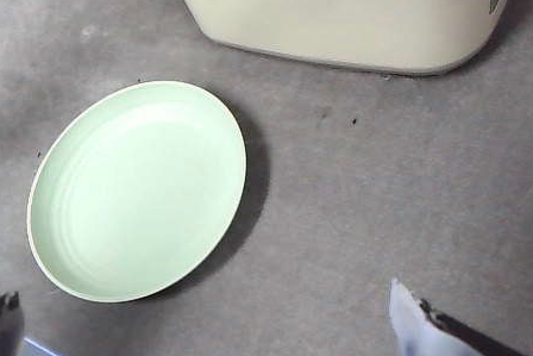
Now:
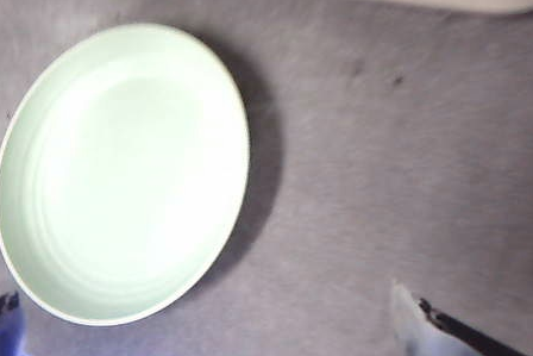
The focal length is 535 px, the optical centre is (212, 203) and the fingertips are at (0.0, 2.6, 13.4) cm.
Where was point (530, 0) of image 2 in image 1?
[447, 61]
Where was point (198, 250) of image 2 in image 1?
[199, 243]
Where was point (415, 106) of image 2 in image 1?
[368, 137]
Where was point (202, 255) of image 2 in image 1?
[206, 243]
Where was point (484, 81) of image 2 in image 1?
[416, 119]
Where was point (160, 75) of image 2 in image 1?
[174, 119]
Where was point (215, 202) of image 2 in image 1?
[216, 206]
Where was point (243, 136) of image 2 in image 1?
[242, 155]
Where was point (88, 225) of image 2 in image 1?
[107, 232]
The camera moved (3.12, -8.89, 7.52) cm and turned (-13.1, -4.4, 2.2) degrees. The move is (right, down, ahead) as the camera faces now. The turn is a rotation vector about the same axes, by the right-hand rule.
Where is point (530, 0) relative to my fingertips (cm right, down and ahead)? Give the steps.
Same point in image 1: (447, 61)
Lens distortion: small
With the camera's turn undone = (447, 61) rotated by (13.1, 4.4, -2.2) degrees = (515, -102)
Parallax in y = -102 - 0 = -102 px
Pixels from centre = -102 - 203 = -305 px
Depth = (focal length * move down - pixels from centre * move ahead) / parallax = (535 * (-8.89) - (-305) * 7.52) / (-102) = (-4756.15 - (-2293.6)) / (-102) = -2462.55 / (-102) = 24.1 cm
Right of the camera: about 14.1 cm
Down from the camera: about -9.1 cm
Offset = (right, down, depth) - fingertips = (14.1, -9.1, 24.1) - (0.0, 2.6, 13.4) = (14.1, -11.7, 10.7) cm
Would closing now pinch that exact spot? no
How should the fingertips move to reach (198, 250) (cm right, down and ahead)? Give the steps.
Same point in image 1: (199, 243)
Lens distortion: small
With the camera's turn undone = (199, 243) rotated by (13.1, 4.4, -2.2) degrees = (240, 120)
Parallax in y = 120 - 250 = -130 px
Pixels from centre = 120 - 203 = -83 px
Depth = (focal length * move down - pixels from centre * move ahead) / parallax = (535 * (-8.89) - (-83) * 7.52) / (-130) = (-4756.15 - (-624.16)) / (-130) = -4131.99 / (-130) = 31.8 cm
Right of the camera = (x - centre x) * depth / focal length = (198 - 212) * 31.8 / 535 = -0.8 cm
Down from the camera = (y - centre y) * depth / focal length = (250 - 203) * 31.8 / 535 = 2.8 cm
Offset = (right, down, depth) - fingertips = (-0.8, 2.8, 31.8) - (0.0, 2.6, 13.4) = (-0.8, 0.2, 18.4) cm
Would closing now pinch that exact spot? no
